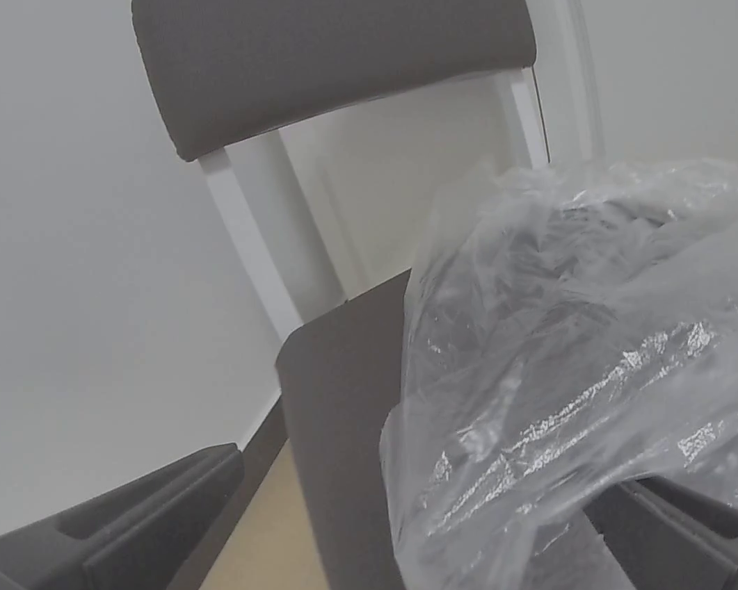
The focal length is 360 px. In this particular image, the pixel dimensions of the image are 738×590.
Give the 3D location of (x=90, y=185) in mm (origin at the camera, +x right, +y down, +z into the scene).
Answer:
(-434, -163, 468)

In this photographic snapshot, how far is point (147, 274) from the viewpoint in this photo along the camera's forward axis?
0.559 meters

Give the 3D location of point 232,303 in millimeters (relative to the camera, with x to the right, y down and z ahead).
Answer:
(-280, 18, 723)

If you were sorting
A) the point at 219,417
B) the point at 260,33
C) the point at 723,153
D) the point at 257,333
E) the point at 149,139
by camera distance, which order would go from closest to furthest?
the point at 260,33
the point at 723,153
the point at 149,139
the point at 219,417
the point at 257,333

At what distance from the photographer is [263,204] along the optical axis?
63.4cm

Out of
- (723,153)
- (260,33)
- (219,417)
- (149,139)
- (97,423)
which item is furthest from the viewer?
(219,417)

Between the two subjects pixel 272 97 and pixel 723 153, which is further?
pixel 723 153

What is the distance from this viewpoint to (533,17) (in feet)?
1.098

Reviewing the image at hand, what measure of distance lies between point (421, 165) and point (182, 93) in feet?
1.145

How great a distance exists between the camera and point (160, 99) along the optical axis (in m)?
0.237

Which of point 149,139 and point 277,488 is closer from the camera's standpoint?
point 149,139

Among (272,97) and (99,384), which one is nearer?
(272,97)

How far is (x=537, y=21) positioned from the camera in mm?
336

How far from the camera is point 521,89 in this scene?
1.166 feet

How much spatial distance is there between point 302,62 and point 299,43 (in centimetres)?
1.7

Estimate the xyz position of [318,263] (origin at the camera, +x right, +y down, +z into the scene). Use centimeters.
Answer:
(-10.2, -6.3, 73.1)

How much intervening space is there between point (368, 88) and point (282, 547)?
718mm

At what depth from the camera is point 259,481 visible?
71.4cm

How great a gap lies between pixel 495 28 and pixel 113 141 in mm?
590

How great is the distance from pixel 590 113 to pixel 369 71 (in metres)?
0.301

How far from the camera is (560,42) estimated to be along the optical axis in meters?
0.340

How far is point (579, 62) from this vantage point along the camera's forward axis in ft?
1.133

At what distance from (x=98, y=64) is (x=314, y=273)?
0.563 metres
